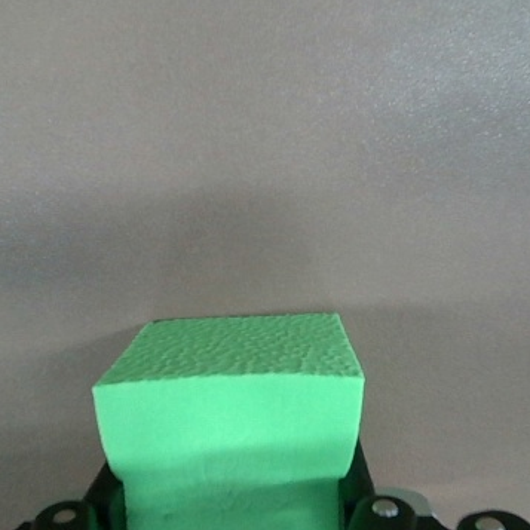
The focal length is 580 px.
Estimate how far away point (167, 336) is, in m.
0.162
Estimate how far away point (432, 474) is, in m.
0.191
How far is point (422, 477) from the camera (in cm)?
19.1
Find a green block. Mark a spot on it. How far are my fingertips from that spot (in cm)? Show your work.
Where the fingertips would meet: pixel (238, 457), depth ≈ 16.4 cm
Green block: pixel (229, 416), depth ≈ 12.3 cm
Forward = object depth - fingertip depth = 12.3 - 16.4 = -4.1 cm
Right of the fingertips ≈ 0.1 cm
Down from the fingertips ≈ -2.4 cm
Total distance = √(forward² + right² + down²) = √((-4.1)² + 0.1² + (-2.4)²) = 4.8 cm
